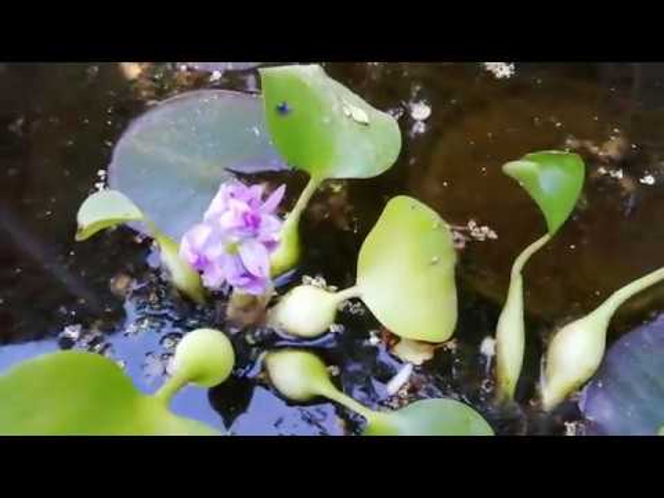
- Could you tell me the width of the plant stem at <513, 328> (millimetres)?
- 11 mm
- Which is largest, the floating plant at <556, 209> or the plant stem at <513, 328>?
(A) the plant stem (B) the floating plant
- B
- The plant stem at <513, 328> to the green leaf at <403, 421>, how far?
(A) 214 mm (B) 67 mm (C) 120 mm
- B
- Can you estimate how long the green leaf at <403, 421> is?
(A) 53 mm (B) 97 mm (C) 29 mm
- B
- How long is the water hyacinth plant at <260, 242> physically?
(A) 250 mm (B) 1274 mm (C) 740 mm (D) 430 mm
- A
